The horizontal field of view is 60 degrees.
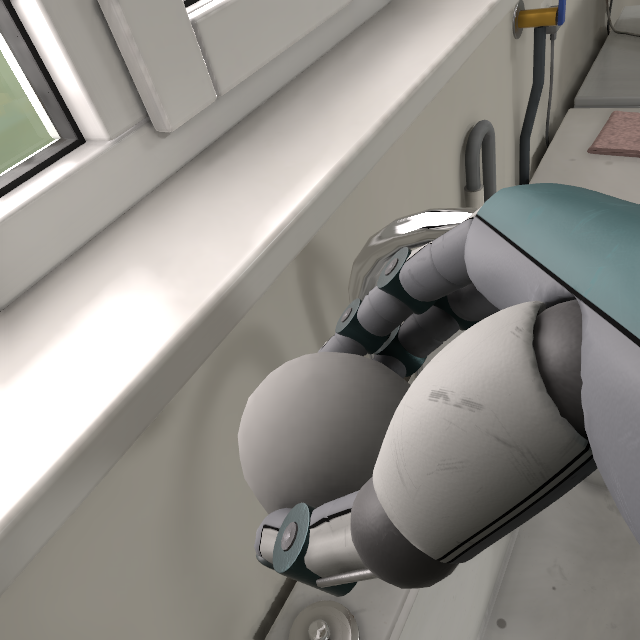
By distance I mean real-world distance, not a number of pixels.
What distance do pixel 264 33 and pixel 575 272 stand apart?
477 mm

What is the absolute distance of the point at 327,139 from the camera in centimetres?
44.0

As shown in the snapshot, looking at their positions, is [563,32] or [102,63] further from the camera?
[563,32]

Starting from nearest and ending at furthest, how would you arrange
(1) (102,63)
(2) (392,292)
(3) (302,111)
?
(2) (392,292) < (1) (102,63) < (3) (302,111)

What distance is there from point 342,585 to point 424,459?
5.6 cm

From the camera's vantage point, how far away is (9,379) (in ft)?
0.999

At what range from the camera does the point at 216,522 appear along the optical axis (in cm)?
45.8

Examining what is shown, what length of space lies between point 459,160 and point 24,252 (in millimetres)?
596

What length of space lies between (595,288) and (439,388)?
0.090 feet

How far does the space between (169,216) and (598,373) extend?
14.76 inches

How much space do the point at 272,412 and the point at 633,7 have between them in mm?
1865

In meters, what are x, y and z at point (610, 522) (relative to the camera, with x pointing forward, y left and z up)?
(0.830, -0.439, -0.306)

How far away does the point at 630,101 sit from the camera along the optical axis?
1167mm

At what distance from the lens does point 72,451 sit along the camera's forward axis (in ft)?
0.838

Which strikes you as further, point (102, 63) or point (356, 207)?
point (356, 207)

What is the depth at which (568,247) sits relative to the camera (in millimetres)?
90

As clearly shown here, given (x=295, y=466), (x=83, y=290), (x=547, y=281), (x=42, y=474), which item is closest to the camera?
(x=547, y=281)

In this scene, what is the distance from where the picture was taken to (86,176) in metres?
0.391

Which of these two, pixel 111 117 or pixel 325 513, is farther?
pixel 111 117

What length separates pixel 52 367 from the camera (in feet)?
0.995

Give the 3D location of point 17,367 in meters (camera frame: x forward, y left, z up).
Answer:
(0.311, 0.171, -0.027)

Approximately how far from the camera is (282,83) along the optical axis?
551mm

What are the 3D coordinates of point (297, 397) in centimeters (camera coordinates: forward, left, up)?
(15.3, 0.6, -2.2)
